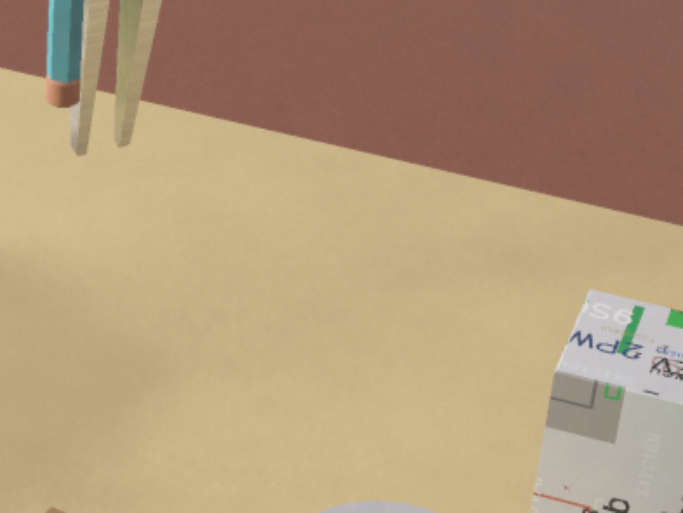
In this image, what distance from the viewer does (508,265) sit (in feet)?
3.63

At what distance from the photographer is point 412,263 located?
3.604 ft

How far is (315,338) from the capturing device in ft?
3.40

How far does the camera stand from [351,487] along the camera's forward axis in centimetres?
94.8

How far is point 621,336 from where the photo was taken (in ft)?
2.98
